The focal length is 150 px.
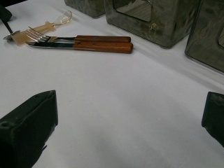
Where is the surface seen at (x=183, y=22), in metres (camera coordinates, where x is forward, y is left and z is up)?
(0.211, -0.101, 0.086)

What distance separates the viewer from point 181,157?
0.126m

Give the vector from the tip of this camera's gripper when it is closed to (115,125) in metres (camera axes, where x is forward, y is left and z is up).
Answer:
(0.042, 0.006, -0.036)

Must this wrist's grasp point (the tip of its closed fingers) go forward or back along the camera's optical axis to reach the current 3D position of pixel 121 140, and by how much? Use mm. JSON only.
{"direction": "forward", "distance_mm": 31}

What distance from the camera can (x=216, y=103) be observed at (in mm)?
71

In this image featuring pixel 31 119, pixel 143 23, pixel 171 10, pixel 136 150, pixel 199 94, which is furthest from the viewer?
pixel 143 23

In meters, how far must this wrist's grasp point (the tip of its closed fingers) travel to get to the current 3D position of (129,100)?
0.062

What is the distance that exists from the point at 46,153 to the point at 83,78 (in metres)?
0.099

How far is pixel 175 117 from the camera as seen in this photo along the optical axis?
0.493 ft

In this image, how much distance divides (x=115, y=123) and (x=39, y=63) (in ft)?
0.546

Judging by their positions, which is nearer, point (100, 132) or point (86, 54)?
point (100, 132)

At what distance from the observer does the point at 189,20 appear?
0.218 metres

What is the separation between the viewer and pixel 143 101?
0.555 ft

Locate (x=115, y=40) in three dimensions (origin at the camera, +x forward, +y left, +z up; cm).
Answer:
(24.0, -0.6, 6.9)

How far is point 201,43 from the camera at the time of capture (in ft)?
0.591

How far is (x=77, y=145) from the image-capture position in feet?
0.477

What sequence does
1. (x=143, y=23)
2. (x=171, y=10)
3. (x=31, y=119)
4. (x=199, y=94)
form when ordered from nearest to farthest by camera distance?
1. (x=31, y=119)
2. (x=199, y=94)
3. (x=171, y=10)
4. (x=143, y=23)

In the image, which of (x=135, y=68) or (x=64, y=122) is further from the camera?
(x=135, y=68)

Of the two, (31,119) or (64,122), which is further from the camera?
(64,122)

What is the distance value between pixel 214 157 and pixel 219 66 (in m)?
0.110

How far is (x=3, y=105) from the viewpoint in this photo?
0.636ft

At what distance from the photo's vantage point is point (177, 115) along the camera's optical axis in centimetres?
15.1

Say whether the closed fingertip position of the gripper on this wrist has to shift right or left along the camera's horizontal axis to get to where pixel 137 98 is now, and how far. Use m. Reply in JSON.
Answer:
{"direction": "right", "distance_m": 0.019}

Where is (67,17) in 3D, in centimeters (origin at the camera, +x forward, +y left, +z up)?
(35.0, 10.2, 15.2)

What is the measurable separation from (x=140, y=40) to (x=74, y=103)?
0.149 metres

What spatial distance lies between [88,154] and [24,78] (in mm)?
155

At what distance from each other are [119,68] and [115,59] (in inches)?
0.89
